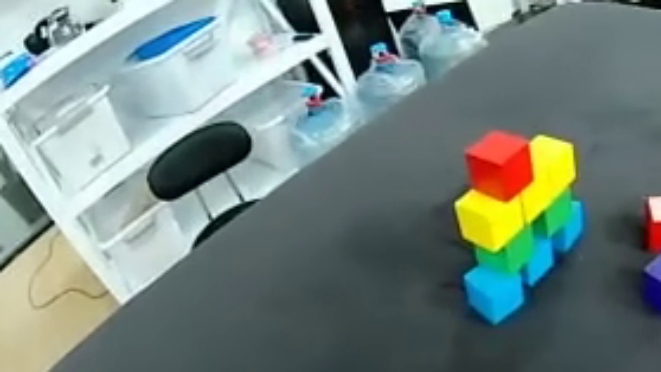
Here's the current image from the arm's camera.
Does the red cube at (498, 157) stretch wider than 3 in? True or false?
false
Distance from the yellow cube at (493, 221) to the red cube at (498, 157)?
1.6 in
